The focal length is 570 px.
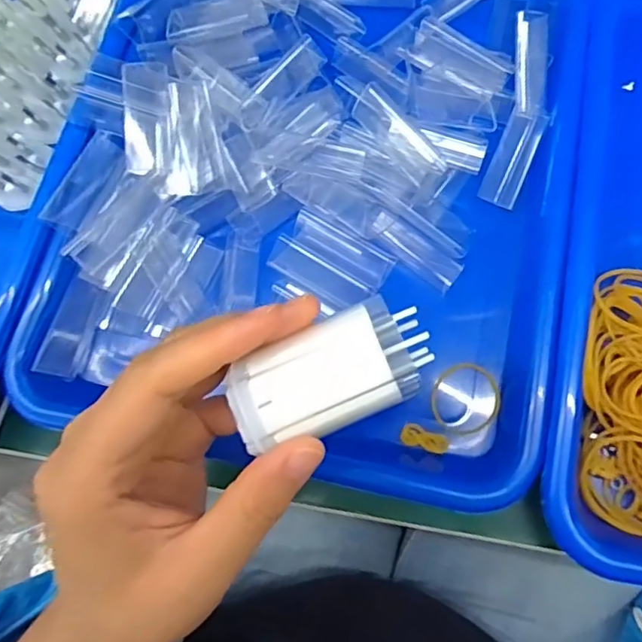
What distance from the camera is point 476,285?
28.3 cm

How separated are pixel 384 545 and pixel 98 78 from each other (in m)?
0.37

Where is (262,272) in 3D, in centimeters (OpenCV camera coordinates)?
(-2.8, -2.7, 30.2)

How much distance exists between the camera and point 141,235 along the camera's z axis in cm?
28.5

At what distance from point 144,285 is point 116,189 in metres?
0.05

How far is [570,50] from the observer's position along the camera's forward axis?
0.27 metres

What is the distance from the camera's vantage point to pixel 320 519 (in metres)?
0.42

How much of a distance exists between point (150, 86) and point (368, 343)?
189 millimetres

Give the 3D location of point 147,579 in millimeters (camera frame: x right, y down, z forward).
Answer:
(-51, 77, 199)

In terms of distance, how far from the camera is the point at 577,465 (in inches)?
9.66

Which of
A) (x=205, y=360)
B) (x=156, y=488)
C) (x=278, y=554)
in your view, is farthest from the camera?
(x=278, y=554)

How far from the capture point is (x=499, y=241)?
0.28 meters

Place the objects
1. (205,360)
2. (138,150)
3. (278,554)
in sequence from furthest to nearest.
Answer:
(278,554) > (138,150) > (205,360)

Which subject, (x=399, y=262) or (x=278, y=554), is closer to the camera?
(x=399, y=262)

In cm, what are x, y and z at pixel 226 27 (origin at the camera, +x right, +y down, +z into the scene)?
(-5.2, -16.7, 31.4)

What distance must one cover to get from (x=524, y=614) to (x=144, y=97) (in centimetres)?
38.2

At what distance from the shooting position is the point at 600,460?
24.3 cm

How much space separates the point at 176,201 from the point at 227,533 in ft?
0.54

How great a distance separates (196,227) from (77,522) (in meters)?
0.15

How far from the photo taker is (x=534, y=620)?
1.222ft

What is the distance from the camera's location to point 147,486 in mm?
219

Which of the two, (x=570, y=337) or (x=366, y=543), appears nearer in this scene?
(x=570, y=337)

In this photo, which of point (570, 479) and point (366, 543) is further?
point (366, 543)
